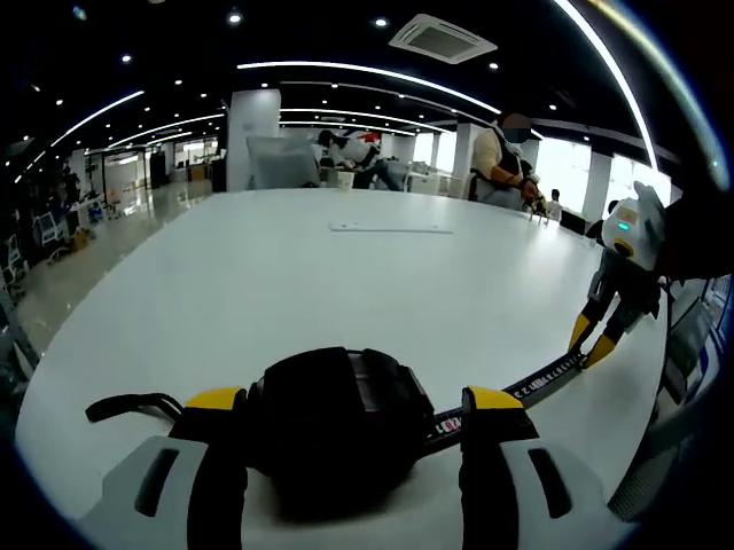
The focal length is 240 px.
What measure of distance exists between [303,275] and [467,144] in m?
6.62

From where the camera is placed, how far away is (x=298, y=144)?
1.15m

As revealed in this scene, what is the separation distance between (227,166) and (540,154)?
7.02 m

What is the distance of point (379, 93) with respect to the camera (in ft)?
14.42

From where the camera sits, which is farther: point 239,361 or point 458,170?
point 458,170

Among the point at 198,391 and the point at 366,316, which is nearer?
the point at 198,391

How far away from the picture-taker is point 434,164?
227.90 inches

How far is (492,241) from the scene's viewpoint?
0.58m

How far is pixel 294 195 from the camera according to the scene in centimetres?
86.3

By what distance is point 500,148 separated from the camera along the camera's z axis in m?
1.20

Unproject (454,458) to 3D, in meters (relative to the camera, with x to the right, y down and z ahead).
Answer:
(0.063, 0.122, 0.122)

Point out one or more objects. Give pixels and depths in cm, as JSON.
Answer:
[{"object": "black tape measure case", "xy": [332, 419], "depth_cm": 7.0}, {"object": "blade", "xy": [540, 377], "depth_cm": 17.1}, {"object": "white table", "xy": [343, 276], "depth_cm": 33.2}]

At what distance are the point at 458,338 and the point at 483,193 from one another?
1.40 metres

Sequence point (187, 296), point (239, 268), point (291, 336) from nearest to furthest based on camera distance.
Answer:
point (291, 336) < point (187, 296) < point (239, 268)

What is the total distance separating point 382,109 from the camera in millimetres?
5336

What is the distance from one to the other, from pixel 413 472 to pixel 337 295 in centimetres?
21.3

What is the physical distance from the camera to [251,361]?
0.609 ft

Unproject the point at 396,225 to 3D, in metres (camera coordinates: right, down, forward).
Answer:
(0.084, -0.134, 0.586)
